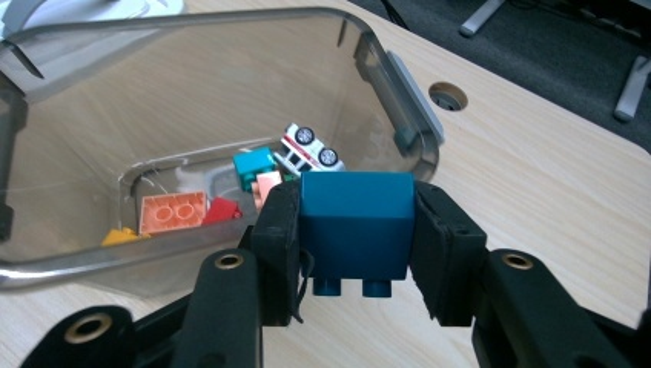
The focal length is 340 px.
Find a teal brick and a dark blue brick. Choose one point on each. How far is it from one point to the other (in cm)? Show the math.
Teal brick: at (254, 164), depth: about 28.0 cm
Dark blue brick: at (355, 223), depth: about 9.1 cm
Difference across the image: about 7.3 cm
Depth difference = 28.0 - 9.1 = 18.9 cm
Total distance = sqrt(difference across the image^2 + depth difference^2) = sqrt(7.3^2 + 18.9^2) = 20.3 cm
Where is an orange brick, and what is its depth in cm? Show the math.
Position in the image: (172, 212)
Edges: (140, 216), (206, 209)
Span in pixels = sqrt((206 - 140)^2 + (216 - 209)^2) = 66 px
True span: about 4.9 cm
Depth = focal length * true span / span in pixels = 340 * 4.9 / 66 = 25.2 cm
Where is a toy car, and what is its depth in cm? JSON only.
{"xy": [309, 147], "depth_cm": 28.4}
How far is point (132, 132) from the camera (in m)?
0.28
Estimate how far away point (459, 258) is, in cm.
7.3
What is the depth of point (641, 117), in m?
1.44
